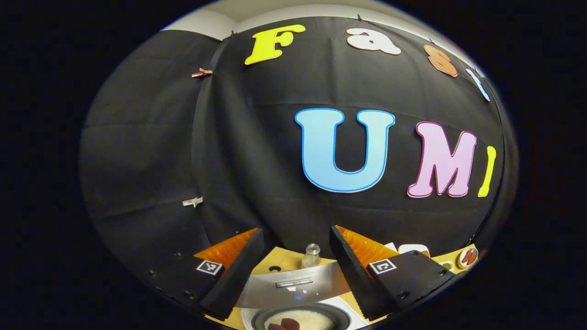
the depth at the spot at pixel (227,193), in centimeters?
61.0 centimeters
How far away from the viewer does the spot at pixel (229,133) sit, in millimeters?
556 millimeters
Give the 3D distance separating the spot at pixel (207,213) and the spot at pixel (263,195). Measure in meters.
0.367 meters
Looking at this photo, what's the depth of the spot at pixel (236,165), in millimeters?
574 millimeters
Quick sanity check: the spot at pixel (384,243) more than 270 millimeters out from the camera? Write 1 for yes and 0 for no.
1
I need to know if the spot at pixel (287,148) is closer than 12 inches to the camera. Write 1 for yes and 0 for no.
0
